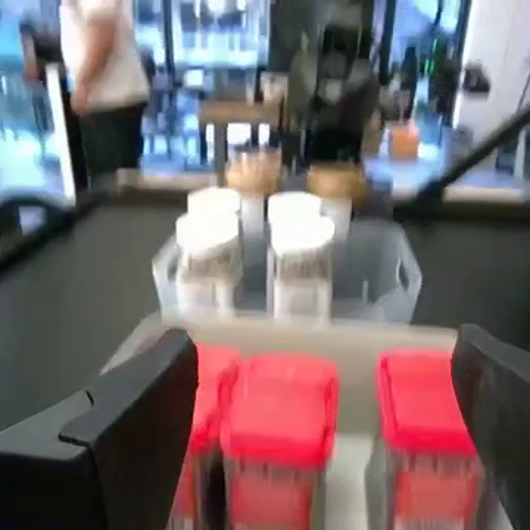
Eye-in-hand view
Check the distance from my fingertips to the red spice box at pixel <277, 433>. Measure in m. Number only. -> 0.100
